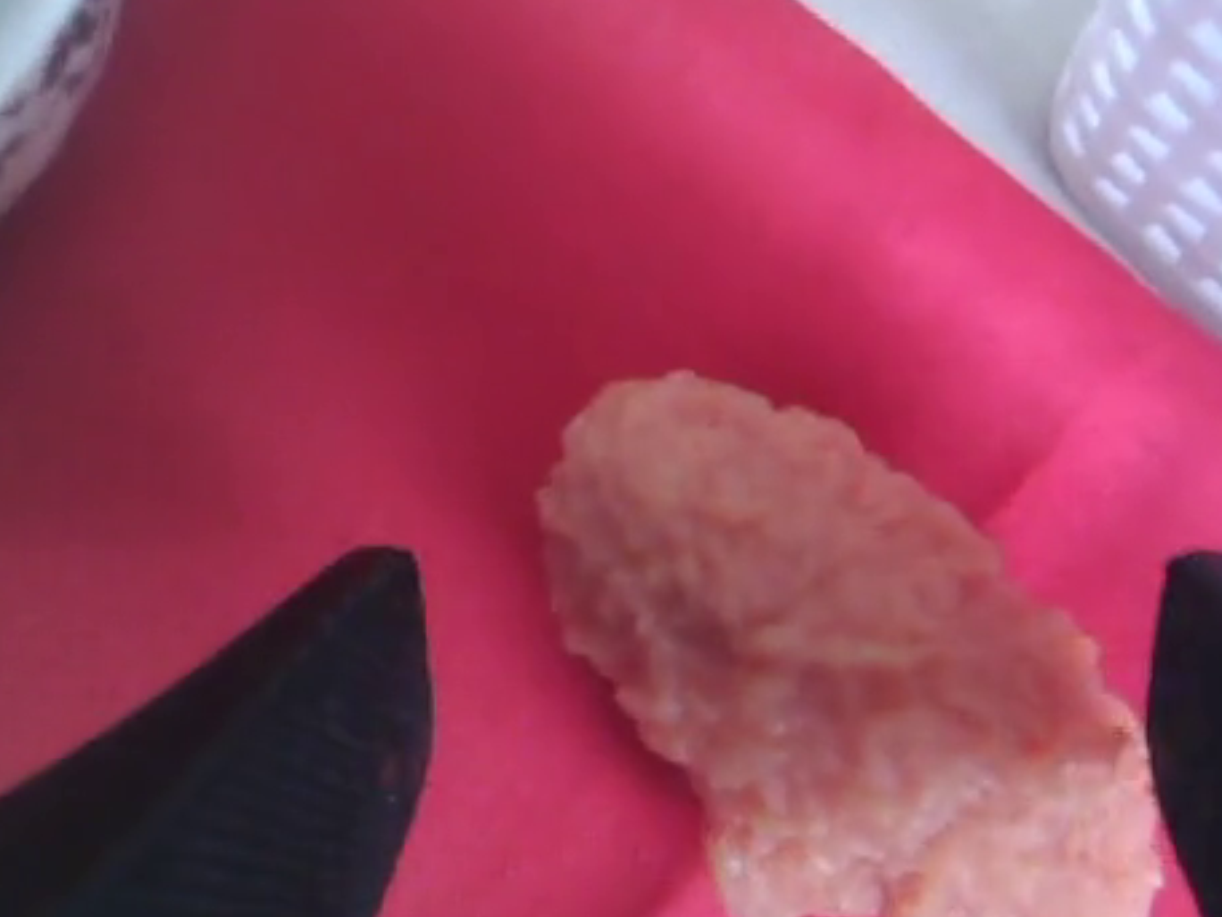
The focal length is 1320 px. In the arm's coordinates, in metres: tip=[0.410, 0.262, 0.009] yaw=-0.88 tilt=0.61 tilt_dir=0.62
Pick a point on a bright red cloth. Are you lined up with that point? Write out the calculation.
Bright red cloth: pixel (454, 143)
Going straight down, the gripper lands at: (798, 648)
Offset right in the picture ≈ -0.040 m
Offset up in the picture ≈ 0.057 m
Picture right, in the arm's axes = (cos(yaw), sin(yaw)) = (cos(-0.88), sin(-0.88)) = (0.637, -0.771)
Picture up, in the arm's axes = (-sin(yaw), cos(yaw)) = (0.771, 0.637)
Move = offset right · picture right + offset up · picture up = -0.040 · (0.637, -0.771) + 0.057 · (0.771, 0.637) = (0.018, 0.067) m
New position = tip + move = (0.410, 0.262) + (0.018, 0.067) = (0.428, 0.329) m
Distance to move = √(0.018² + 0.067²) = 0.069 m
Lined up (within 0.02 m)? 0.069 ≥ 0.02, so no
